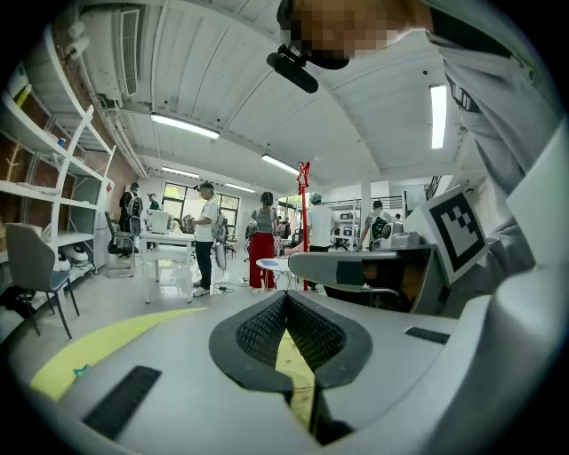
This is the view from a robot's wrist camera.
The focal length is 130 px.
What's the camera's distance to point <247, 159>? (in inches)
142.2

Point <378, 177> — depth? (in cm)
329.4

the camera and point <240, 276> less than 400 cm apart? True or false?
true

